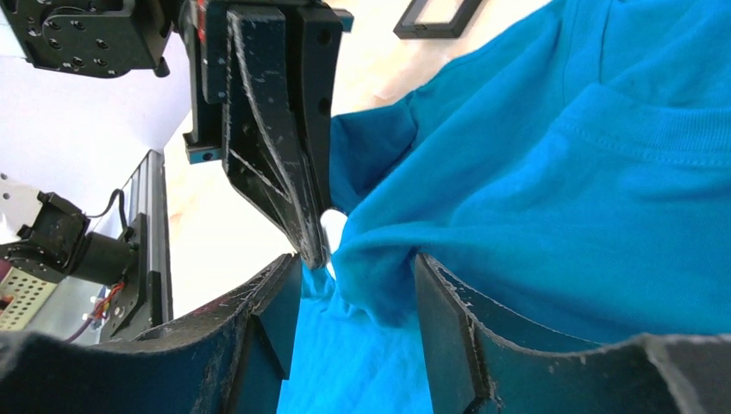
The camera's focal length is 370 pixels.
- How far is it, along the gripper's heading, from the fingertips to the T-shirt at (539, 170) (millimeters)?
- 31 millimeters
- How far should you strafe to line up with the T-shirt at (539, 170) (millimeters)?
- right: 76 millimeters
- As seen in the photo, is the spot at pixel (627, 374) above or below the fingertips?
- below
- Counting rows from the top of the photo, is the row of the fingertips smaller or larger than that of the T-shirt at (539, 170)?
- larger
